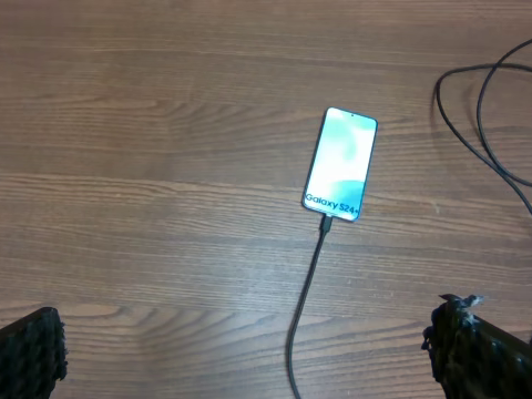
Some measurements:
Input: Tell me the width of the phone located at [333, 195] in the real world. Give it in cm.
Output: Somewhere near 7.6 centimeters.
